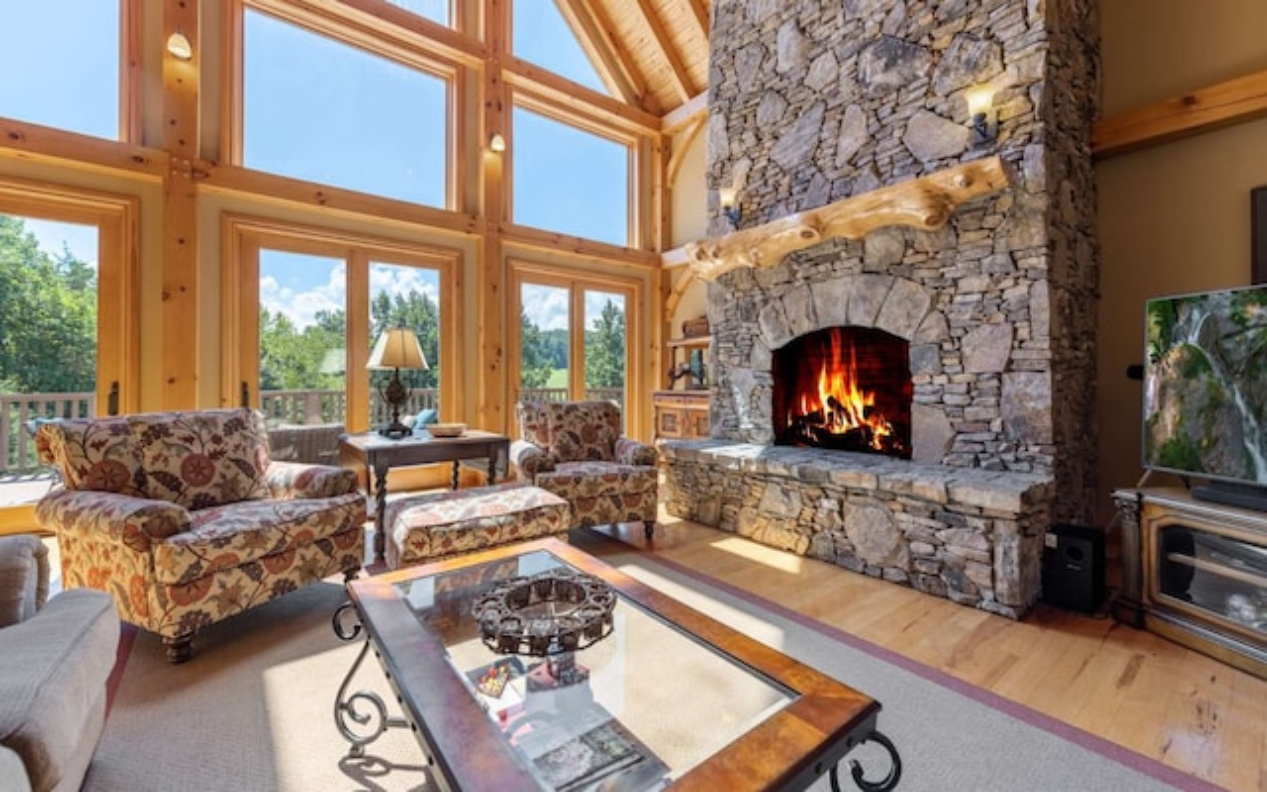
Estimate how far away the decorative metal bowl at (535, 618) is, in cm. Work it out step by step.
Endpoints: (478, 630), (617, 600)
Physical size: about 37.7 cm
Size in pixels = sqrt((617 - 478)^2 + (630 - 600)^2) = 142 px
Focal length: about 550 px
Depth = focal length * physical size / size in pixels = 550 * 37.7 / 142 = 146.0 cm
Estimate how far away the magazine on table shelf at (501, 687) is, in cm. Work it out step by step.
Endpoints: (482, 666), (508, 724)
Physical size: about 15.1 cm
Size in pixels = sqrt((508 - 482)^2 + (724 - 666)^2) = 64 px
Depth = focal length * physical size / size in pixels = 550 * 15.1 / 64 = 129.8 cm
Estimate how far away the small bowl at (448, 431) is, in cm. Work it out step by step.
Endpoints: (425, 429), (466, 429)
Physical size: about 26.8 cm
Size in pixels = 466 - 425 = 41 px
Depth = focal length * physical size / size in pixels = 550 * 26.8 / 41 = 359.5 cm
